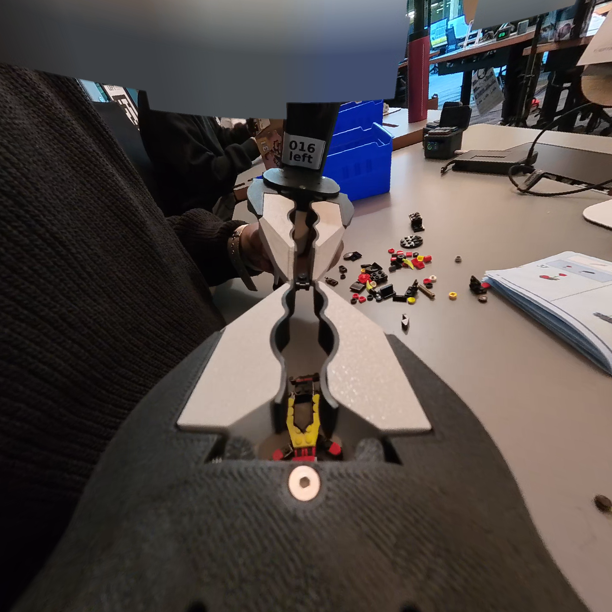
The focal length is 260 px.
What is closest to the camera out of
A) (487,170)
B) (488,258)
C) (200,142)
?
(488,258)

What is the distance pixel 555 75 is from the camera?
1718 millimetres

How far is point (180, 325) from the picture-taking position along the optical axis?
0.23m

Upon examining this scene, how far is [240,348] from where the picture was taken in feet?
0.29

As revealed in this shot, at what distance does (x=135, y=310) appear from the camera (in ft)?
0.64

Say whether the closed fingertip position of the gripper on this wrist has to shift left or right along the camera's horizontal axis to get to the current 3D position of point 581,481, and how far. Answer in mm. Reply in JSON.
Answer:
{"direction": "right", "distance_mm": 164}

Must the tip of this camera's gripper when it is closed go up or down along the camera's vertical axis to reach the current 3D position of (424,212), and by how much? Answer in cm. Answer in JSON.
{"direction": "up", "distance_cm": 14.8}

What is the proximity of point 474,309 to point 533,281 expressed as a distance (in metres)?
0.06

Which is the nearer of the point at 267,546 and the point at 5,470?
the point at 267,546

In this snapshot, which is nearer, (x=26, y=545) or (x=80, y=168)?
(x=26, y=545)

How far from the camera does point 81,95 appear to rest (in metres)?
0.21

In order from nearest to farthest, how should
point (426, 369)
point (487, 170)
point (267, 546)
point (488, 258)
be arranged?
1. point (267, 546)
2. point (426, 369)
3. point (488, 258)
4. point (487, 170)

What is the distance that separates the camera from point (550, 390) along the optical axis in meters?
0.19

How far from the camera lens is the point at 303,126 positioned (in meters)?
0.22

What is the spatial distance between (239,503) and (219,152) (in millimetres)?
1137

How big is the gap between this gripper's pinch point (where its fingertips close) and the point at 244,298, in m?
0.27

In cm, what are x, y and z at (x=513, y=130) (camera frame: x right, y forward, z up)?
(50.9, 62.8, 43.0)

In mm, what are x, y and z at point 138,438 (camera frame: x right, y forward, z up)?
(-40, 61, -31)

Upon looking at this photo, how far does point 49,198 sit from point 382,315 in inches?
11.42

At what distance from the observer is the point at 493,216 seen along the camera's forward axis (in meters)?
0.38

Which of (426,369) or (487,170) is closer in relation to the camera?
(426,369)

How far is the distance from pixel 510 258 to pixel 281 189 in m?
0.28

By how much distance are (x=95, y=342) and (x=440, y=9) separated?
6.94 meters

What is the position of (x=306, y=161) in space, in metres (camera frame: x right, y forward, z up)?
(0.000, 0.252, 0.142)

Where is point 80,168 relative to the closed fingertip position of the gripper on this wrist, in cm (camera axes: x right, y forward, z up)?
(-16.0, 3.0, 8.3)

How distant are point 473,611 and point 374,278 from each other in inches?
12.53

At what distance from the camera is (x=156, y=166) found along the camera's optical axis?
2.990ft
